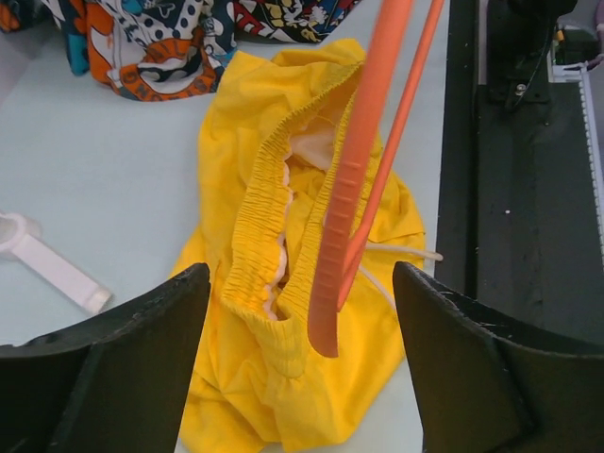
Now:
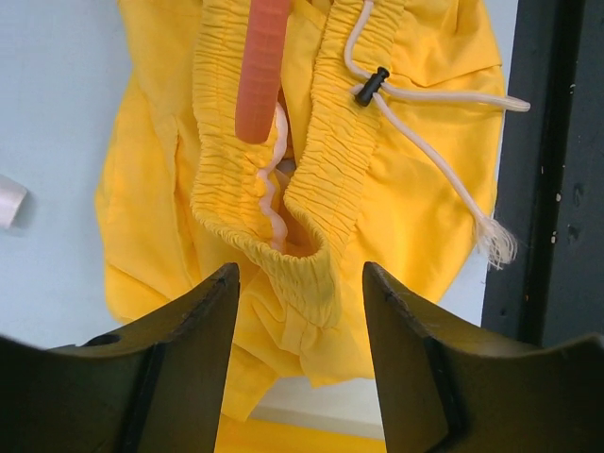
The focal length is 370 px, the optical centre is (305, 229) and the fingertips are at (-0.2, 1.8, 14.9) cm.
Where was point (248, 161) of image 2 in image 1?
[259, 277]
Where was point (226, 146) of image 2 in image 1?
[247, 265]
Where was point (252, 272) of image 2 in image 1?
[252, 348]
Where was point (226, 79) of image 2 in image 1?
[253, 230]
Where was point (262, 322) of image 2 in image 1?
[253, 386]
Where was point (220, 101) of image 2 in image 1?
[248, 241]
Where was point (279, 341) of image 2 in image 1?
[262, 397]
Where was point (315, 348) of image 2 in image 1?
[285, 398]
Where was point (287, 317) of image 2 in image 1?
[268, 375]
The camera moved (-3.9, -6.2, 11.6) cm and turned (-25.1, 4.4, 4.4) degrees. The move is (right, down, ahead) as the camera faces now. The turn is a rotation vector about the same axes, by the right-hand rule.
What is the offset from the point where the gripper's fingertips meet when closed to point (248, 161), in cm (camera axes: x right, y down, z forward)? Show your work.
Same point in image 1: (259, 277)
Lens distortion: small
Without the rotation = (259, 277) rotated by (25.1, -4.4, -4.4) degrees = (225, 115)
Disparity in y = 115 - 161 = -46 px
Pixels from centre = 115 - 229 = -114 px
Depth = (focal length × move down - pixels from centre × move ahead) / disparity = (370 × (-6.2) - (-114) × 11.6) / (-46) = (-2294 - (-1322.4)) / (-46) = -971.6 / (-46) = 21.1 cm
Right of the camera = (x - centre x) × depth / focal length = (248 - 305) × 21.1 / 370 = -3.3 cm
Down from the camera = (y - centre y) × depth / focal length = (161 - 229) × 21.1 / 370 = -3.9 cm
Offset = (right, down, depth) - fingertips = (-3.3, -3.9, 21.1) - (-0.2, 1.8, 14.9) = (-3.1, -5.7, 6.2) cm
Would the fingertips close on that exact spot? no
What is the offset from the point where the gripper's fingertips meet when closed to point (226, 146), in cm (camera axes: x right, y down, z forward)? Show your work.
Same point in image 1: (247, 265)
Lens distortion: small
Without the rotation = (247, 265) rotated by (25.1, -4.4, -4.4) degrees = (210, 103)
Disparity in y = 103 - 146 = -43 px
Pixels from centre = 103 - 229 = -126 px
Depth = (focal length × move down - pixels from centre × move ahead) / disparity = (370 × (-6.2) - (-126) × 11.6) / (-43) = (-2294 - (-1461.6)) / (-43) = -832.4 / (-43) = 19.4 cm
Right of the camera = (x - centre x) × depth / focal length = (226 - 305) × 19.4 / 370 = -4.1 cm
Down from the camera = (y - centre y) × depth / focal length = (146 - 229) × 19.4 / 370 = -4.4 cm
Offset = (right, down, depth) - fingertips = (-4.1, -4.4, 19.4) - (-0.2, 1.8, 14.9) = (-3.9, -6.2, 4.5) cm
Would the fingertips close on that exact spot? no
